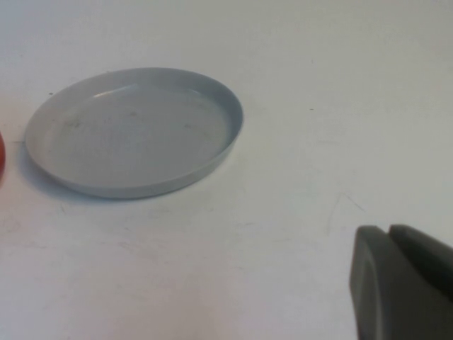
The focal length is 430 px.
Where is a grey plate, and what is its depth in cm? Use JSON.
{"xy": [137, 132], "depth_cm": 39.7}
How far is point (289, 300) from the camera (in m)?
0.27
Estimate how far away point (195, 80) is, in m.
0.45
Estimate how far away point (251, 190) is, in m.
0.34
